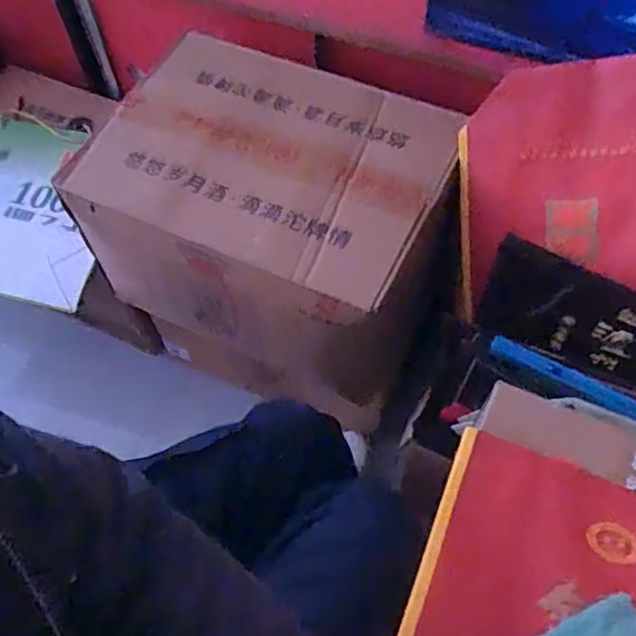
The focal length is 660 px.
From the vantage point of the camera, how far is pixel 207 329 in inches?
35.49

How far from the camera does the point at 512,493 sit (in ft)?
1.91

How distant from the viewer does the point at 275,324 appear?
32.72 inches

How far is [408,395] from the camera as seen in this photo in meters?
0.91

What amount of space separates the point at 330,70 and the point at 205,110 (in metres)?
0.19

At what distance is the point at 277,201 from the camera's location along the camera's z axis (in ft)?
2.56

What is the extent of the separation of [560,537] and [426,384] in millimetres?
350

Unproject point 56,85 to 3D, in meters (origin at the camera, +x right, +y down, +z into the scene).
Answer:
(-0.492, -0.438, 1.247)

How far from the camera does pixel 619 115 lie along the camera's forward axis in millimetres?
713

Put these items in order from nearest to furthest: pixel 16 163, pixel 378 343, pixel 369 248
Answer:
1. pixel 369 248
2. pixel 378 343
3. pixel 16 163

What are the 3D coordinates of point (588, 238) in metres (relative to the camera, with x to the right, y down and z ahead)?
(0.306, -0.089, 0.750)

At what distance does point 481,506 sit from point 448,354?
304 millimetres

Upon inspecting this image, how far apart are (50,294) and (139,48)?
0.44 m

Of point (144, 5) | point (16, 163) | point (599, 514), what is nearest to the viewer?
point (599, 514)

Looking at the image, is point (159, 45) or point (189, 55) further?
point (159, 45)

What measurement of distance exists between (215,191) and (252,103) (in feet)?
0.50

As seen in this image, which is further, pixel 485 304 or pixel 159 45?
pixel 159 45

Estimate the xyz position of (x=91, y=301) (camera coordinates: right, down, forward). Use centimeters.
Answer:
(-42.6, -3.2, 125.3)

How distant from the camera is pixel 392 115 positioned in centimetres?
84.8

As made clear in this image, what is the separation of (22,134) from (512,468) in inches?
38.18

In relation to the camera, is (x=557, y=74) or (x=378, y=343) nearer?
(x=557, y=74)

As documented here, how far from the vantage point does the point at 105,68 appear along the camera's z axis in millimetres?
1178

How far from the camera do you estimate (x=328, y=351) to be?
2.978 feet
